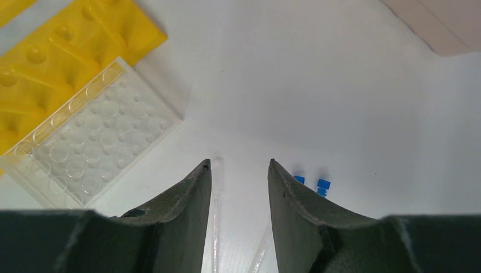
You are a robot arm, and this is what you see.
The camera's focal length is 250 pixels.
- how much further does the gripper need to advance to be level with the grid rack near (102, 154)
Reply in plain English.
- The forward distance from the fingertips along the gripper's pointing direction to the grid rack near (102, 154) is 5.7 centimetres.
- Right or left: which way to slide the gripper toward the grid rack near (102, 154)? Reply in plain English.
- To bring the tool in line with the grid rack near (102, 154), nudge it left.
